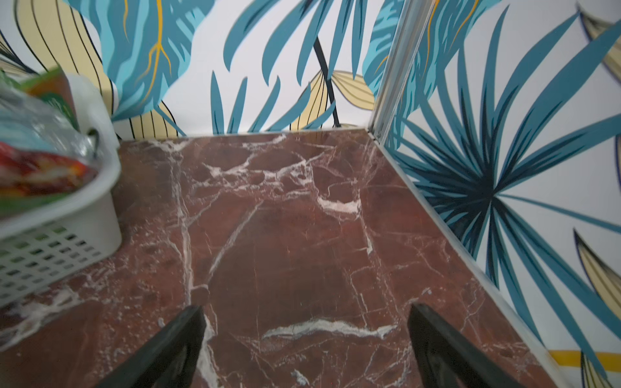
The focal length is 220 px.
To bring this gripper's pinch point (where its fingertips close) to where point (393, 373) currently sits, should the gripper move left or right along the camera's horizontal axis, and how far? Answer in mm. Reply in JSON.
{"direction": "right", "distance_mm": 77}

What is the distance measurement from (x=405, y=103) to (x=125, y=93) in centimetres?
51.2

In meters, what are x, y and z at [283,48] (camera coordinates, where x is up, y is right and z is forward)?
(0.231, -0.037, 0.381)

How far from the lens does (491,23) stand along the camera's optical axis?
0.28m

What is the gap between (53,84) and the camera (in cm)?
20.1

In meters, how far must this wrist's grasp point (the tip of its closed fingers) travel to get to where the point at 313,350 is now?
0.14

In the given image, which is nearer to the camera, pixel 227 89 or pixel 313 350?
pixel 313 350

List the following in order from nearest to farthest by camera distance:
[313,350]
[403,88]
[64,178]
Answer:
[64,178]
[313,350]
[403,88]

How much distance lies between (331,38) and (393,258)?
358 mm

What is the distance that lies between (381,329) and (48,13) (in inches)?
21.42

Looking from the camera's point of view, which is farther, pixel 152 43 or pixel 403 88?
pixel 403 88

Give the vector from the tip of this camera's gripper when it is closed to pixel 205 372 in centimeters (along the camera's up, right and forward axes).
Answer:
(-9.0, -8.3, 8.6)

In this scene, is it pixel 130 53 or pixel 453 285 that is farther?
pixel 130 53

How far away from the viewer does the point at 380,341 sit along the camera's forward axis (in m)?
0.21

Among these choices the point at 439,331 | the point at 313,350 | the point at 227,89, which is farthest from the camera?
the point at 227,89

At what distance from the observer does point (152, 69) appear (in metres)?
0.35

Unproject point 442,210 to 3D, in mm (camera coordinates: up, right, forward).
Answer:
(-33, 243, 384)

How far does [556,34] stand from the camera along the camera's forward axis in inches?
8.72

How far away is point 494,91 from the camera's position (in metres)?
0.28

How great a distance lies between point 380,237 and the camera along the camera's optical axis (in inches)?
11.43

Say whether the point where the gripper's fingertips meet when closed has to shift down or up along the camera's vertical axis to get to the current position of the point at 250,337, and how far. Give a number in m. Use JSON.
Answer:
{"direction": "down", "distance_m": 0.075}

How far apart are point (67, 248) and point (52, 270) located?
0.106 ft

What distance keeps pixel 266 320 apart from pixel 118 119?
413mm

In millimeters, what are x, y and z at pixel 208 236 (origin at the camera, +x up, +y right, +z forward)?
(-52, -118, 267)

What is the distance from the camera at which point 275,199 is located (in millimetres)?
317

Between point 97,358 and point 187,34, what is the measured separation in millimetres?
388

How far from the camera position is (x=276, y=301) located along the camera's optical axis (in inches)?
8.82
